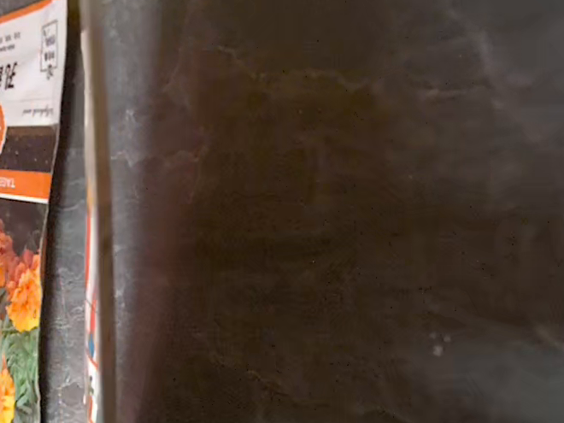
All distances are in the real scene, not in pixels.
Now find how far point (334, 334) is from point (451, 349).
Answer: 1.0 in
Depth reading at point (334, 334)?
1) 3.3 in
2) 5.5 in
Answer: 2
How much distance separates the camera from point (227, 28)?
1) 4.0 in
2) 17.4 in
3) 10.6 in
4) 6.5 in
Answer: 4
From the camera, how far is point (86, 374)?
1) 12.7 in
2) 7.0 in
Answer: 2
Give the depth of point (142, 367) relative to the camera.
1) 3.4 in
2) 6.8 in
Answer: 2
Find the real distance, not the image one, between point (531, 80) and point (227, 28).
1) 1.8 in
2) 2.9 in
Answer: 2
